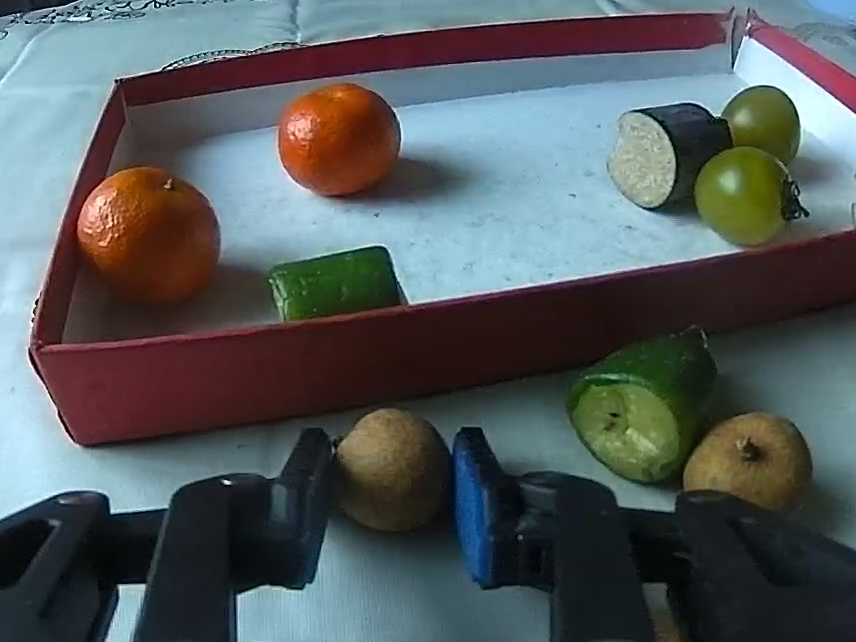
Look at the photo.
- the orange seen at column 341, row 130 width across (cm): 4.4
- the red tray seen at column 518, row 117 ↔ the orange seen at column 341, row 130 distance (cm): 10.3
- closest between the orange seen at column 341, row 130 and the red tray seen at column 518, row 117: orange
